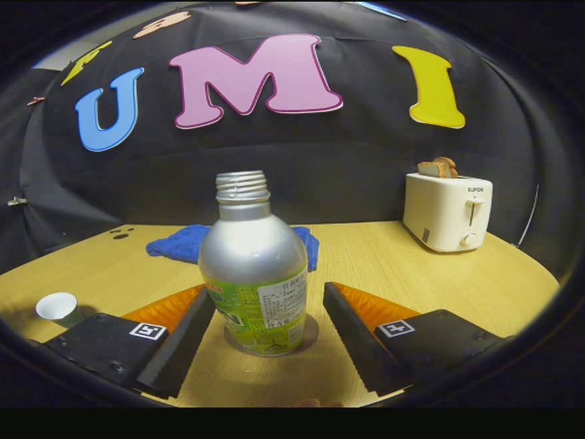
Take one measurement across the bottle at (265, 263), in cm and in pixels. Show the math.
Physical size ≈ 6.3 cm
Edge pixels: (198, 263), (306, 263)
Size in pixels = 306 - 198 = 108 px
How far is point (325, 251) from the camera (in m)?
0.365
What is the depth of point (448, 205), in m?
0.262
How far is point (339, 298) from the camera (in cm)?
12.0
